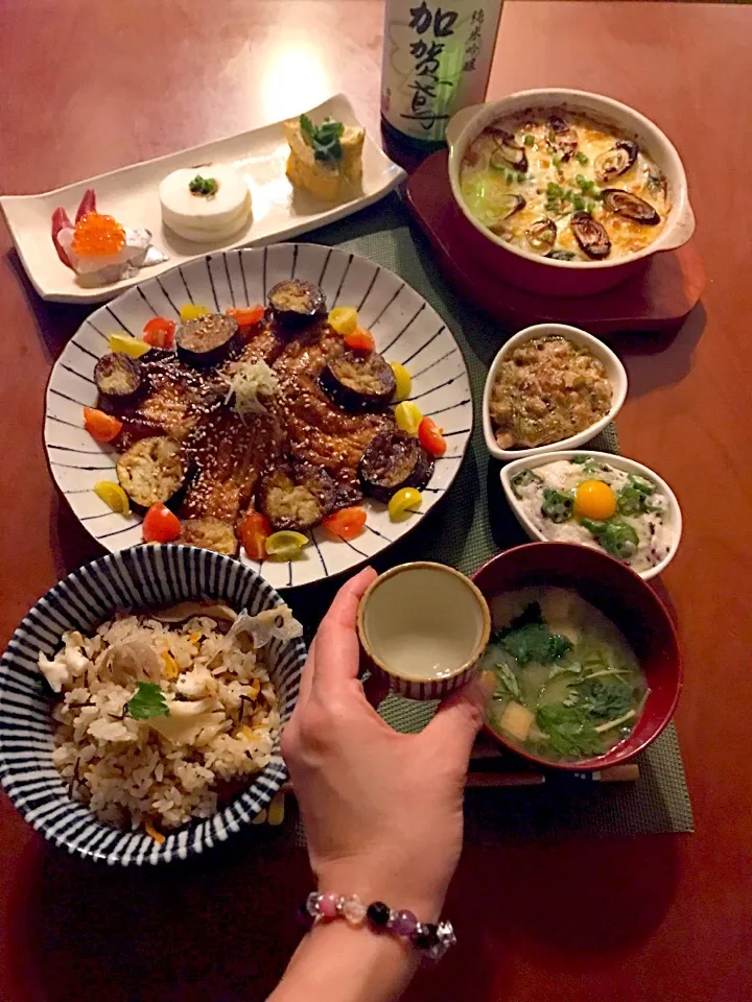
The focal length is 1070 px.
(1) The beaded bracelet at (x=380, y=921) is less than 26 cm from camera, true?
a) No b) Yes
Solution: a
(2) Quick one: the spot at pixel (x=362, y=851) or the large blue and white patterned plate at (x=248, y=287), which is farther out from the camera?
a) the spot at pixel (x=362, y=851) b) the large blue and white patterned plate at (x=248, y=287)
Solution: b
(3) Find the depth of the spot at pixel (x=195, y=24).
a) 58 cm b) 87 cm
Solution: b
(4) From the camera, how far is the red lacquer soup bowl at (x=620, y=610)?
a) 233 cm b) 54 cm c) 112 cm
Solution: b
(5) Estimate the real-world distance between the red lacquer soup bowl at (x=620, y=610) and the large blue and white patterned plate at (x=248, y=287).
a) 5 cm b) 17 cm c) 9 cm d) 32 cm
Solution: d
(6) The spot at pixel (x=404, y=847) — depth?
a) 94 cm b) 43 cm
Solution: b
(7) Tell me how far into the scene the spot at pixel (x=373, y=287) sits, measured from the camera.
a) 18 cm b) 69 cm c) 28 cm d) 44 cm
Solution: b
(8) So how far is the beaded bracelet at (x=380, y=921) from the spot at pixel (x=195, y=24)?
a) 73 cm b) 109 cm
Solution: a
